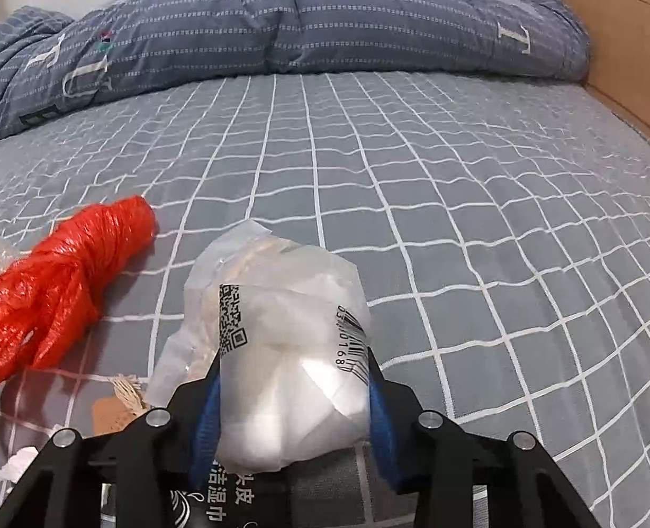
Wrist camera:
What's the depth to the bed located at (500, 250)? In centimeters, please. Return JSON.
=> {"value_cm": 20.4}
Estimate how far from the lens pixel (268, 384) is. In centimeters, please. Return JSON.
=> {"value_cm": 9.1}
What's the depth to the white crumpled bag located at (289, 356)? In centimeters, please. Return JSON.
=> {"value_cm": 9.3}
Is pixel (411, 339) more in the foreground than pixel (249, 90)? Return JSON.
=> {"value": true}
